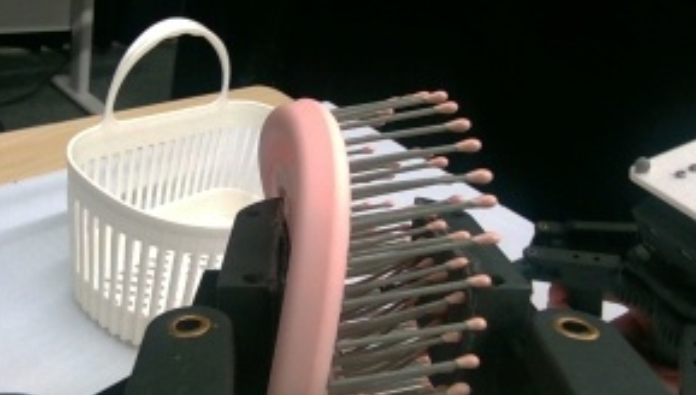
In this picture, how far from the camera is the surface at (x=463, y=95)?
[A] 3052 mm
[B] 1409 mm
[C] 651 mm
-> [B]
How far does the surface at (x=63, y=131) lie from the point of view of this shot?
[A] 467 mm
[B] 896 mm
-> [A]
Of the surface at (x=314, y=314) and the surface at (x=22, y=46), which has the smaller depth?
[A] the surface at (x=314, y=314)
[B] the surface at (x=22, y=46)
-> [A]
